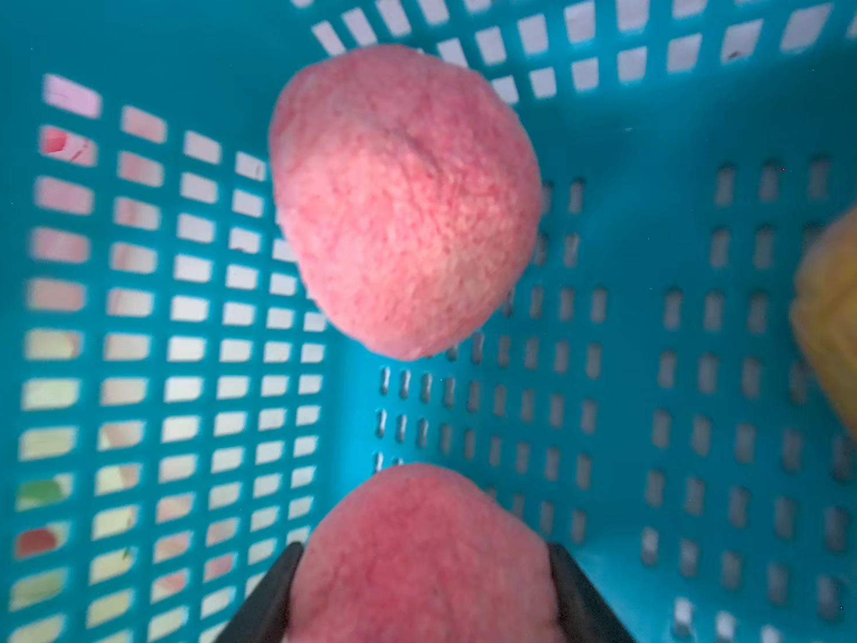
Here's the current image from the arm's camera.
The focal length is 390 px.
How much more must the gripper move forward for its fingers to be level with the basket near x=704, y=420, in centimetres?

2.0 centimetres

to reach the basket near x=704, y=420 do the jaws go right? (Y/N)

Y

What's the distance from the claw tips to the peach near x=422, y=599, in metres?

0.028 metres

